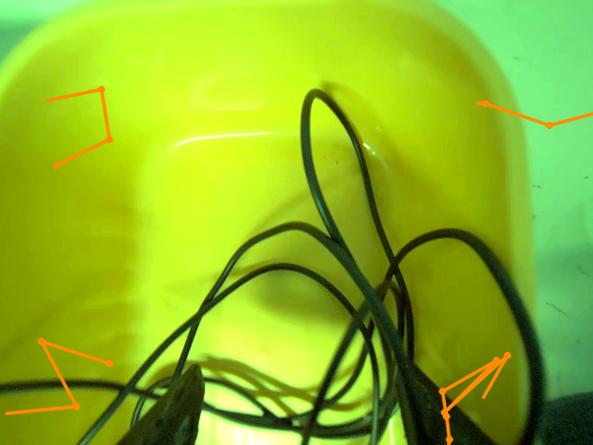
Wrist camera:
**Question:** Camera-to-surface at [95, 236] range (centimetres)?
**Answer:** Approximately 10.9 centimetres.

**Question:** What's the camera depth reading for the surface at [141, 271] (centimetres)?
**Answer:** Approximately 13.2 centimetres.

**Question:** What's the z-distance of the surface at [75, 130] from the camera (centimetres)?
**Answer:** Approximately 9.8 centimetres.

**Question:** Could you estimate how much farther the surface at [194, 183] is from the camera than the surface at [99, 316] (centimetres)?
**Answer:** Approximately 2.7 centimetres.

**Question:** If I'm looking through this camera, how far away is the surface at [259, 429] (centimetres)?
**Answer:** Approximately 12.7 centimetres.

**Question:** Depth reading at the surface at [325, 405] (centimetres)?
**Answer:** Approximately 12.5 centimetres.

